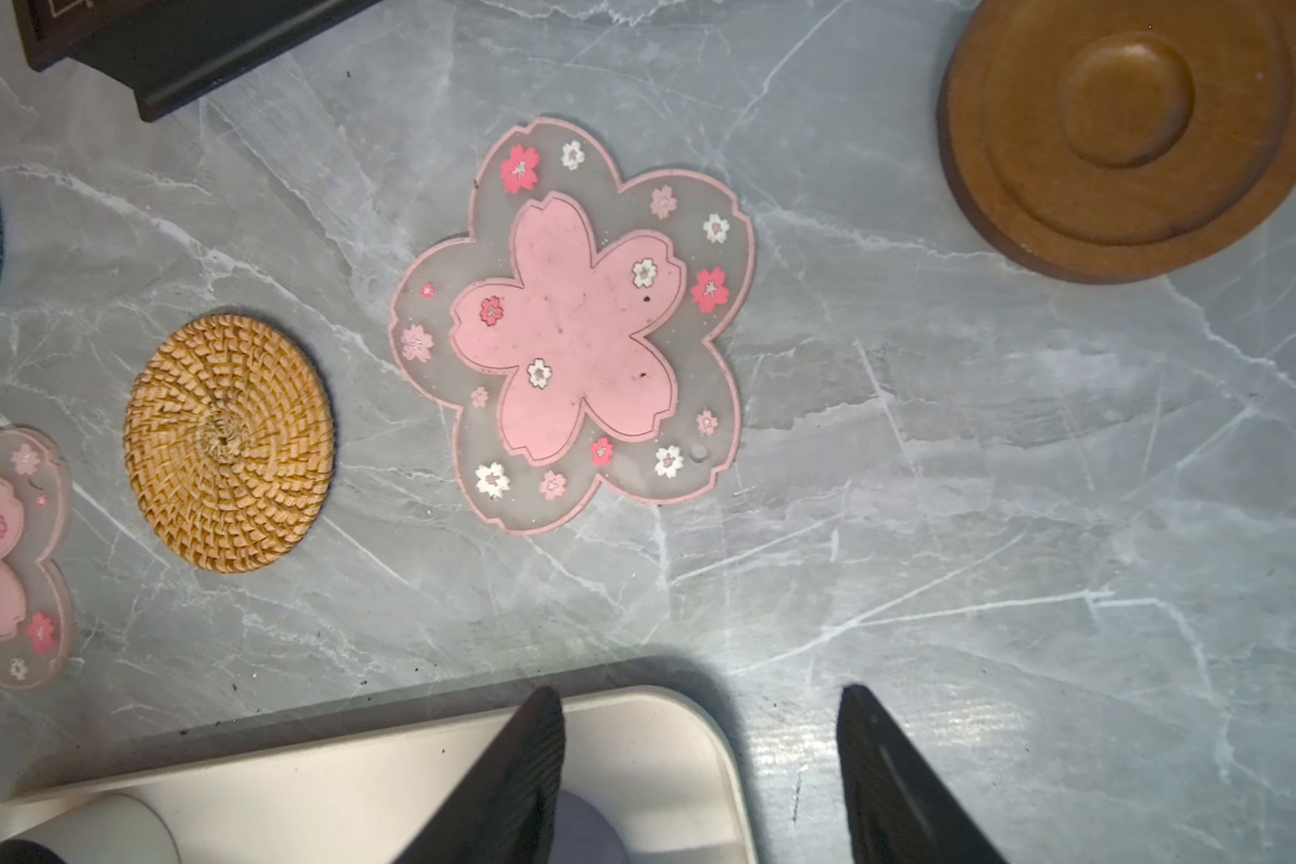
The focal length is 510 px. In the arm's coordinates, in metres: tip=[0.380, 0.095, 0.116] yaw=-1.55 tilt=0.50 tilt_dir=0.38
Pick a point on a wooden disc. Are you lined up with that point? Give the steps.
Wooden disc: at (1132, 105)
Spot straight below the gripper: (743, 559)
Offset right in the image: about 0.129 m
Offset up in the image: about 0.147 m
Image right, in the arm's axes = (cos(yaw), sin(yaw)) = (cos(-1.55), sin(-1.55)) = (0.021, -1.000)
Image up, in the arm's axes = (-sin(yaw), cos(yaw)) = (1.000, 0.021)
Move = offset right * image right + offset up * image up = 0.129 * (0.021, -1.000) + 0.147 * (1.000, 0.021) = (0.150, -0.126) m
Goal = tip + move = (0.380, 0.095) + (0.150, -0.126) = (0.530, -0.031) m
Length of the move = sqrt(0.150^2 + (-0.126)^2) = 0.196 m
Lined up (within 0.02 m)? 0.196 >= 0.02, so no
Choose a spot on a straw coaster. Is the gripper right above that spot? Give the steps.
Straw coaster: at (229, 421)
Spot straight below the gripper: (743, 559)
Offset right in the image: about -0.228 m
Offset up in the image: about 0.051 m
Image right, in the arm's axes = (cos(yaw), sin(yaw)) = (cos(-1.55), sin(-1.55)) = (0.021, -1.000)
Image up, in the arm's axes = (-sin(yaw), cos(yaw)) = (1.000, 0.021)
Move = offset right * image right + offset up * image up = -0.228 * (0.021, -1.000) + 0.051 * (1.000, 0.021) = (0.046, 0.229) m
Goal = tip + move = (0.380, 0.095) + (0.046, 0.229) = (0.426, 0.324) m
Length of the move = sqrt(0.046^2 + 0.229^2) = 0.234 m
Lined up (within 0.02 m)? 0.234 >= 0.02, so no
